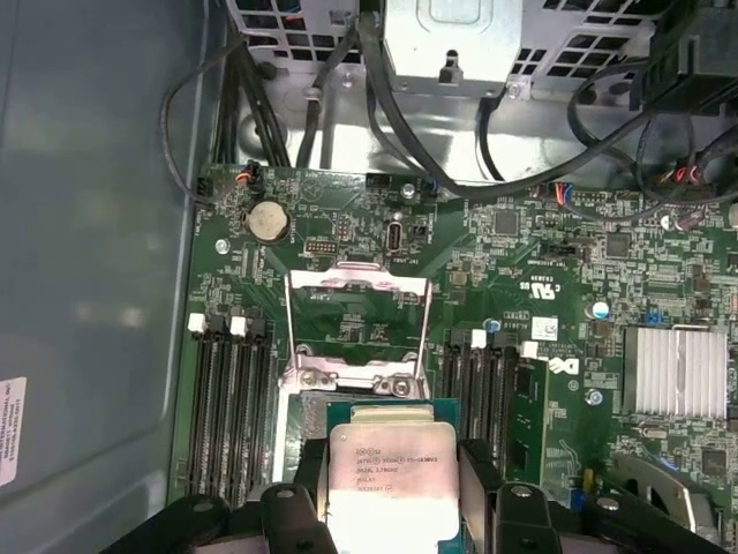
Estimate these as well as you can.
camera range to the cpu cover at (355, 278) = 23 cm
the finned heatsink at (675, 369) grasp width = 5 cm
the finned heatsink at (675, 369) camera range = 22 cm
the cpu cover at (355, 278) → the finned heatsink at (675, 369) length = 16 cm
